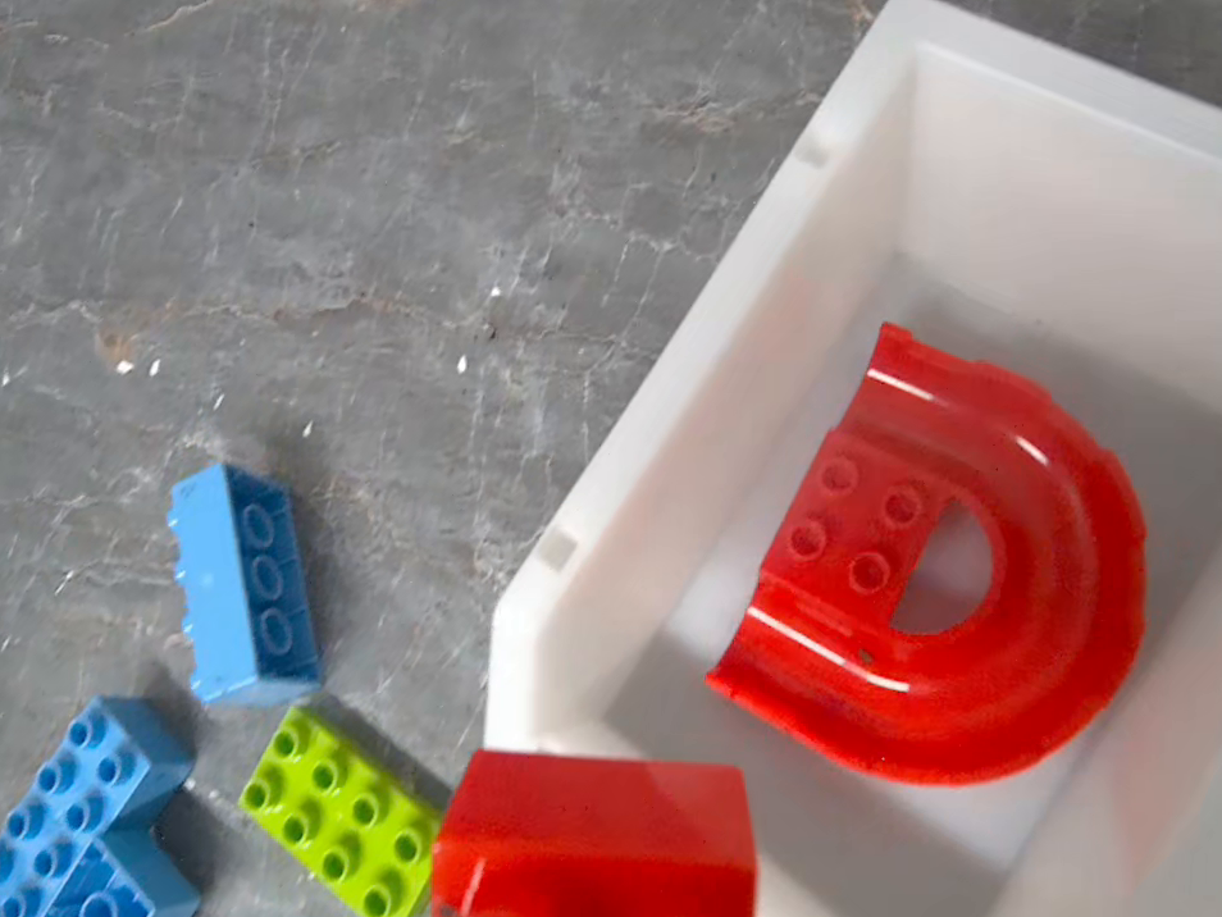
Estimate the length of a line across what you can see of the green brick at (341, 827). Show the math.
Actual span: about 3.4 cm
Opposite edges: (307, 868), (387, 776)
Span in the image = sqrt((387 - 307)^2 + (868 - 776)^2) = 122 px
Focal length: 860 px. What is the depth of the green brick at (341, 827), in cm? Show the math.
Distance = focal length * actual span / span in the image = 860 * 3.4 / 122 = 24.0 cm
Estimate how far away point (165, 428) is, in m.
0.305
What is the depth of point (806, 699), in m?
0.202
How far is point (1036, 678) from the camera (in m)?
0.186
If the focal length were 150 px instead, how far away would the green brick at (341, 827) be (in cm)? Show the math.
Distance = focal length * actual span / span in the image = 150 * 3.4 / 122 = 4.2 cm
